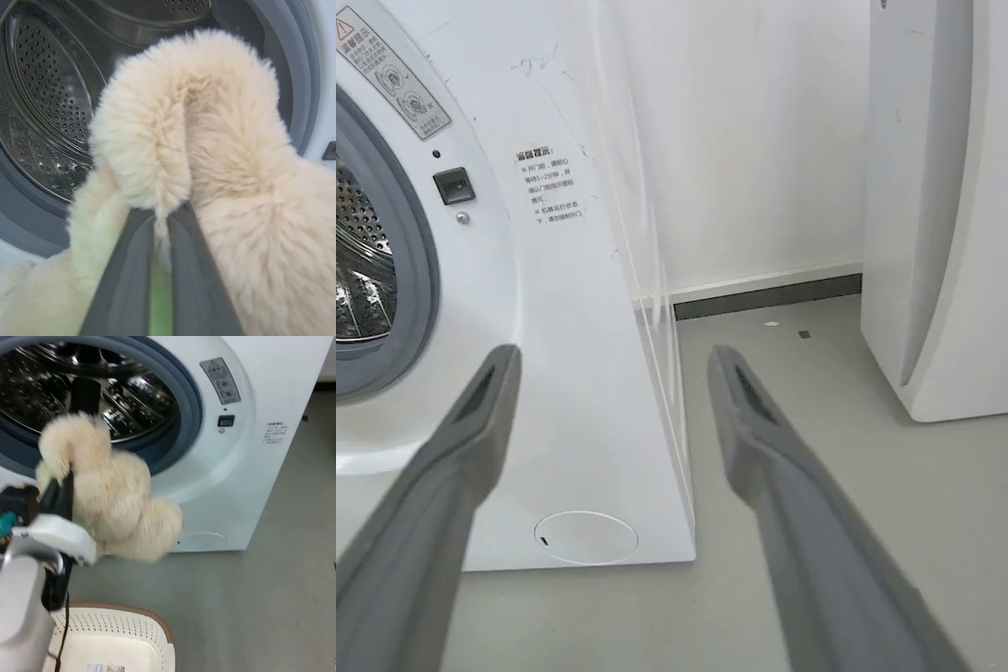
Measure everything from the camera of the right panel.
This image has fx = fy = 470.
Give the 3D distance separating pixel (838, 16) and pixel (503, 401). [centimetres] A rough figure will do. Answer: 78 centimetres
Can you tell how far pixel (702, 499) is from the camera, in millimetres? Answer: 643 millimetres
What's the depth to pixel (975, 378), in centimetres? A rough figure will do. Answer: 62 centimetres
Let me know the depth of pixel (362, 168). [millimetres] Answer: 283 millimetres
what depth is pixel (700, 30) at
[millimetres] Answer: 673 millimetres
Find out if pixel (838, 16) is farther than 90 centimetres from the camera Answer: No
